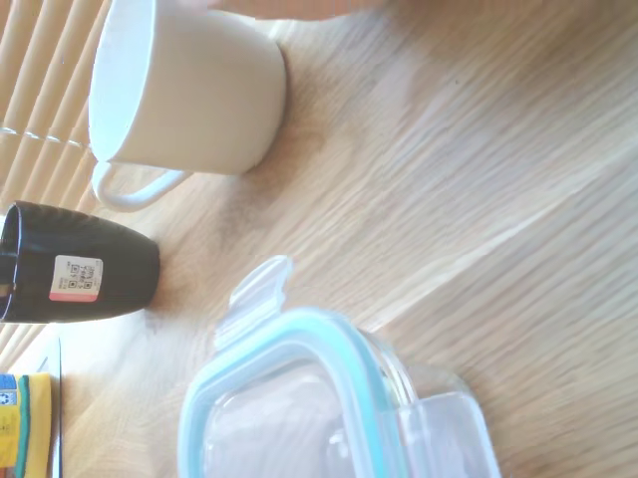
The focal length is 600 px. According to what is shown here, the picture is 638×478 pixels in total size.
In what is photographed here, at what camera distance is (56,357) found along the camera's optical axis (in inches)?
25.73

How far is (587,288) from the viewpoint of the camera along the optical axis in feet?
0.602

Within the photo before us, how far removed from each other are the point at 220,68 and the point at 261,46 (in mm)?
37

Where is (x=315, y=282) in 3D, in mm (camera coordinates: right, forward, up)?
(-6, 295, -20)

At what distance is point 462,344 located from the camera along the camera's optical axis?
0.218 m

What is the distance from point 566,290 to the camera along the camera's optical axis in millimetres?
189

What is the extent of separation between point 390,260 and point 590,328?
0.299 ft

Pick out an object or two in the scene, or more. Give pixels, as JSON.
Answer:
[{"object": "lid", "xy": [288, 398]}]

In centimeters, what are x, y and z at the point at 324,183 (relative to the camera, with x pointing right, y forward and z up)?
(-0.1, 29.8, 3.0)

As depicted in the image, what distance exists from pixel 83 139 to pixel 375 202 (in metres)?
0.467

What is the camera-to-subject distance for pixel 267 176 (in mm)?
344

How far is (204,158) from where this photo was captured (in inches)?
13.05

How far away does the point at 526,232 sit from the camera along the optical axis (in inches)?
7.98

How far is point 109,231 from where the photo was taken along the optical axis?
17.22 inches

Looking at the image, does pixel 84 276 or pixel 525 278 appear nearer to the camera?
pixel 525 278

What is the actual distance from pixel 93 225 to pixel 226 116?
0.174 meters

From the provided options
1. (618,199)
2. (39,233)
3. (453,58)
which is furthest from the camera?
(39,233)

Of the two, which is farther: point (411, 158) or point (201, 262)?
point (201, 262)
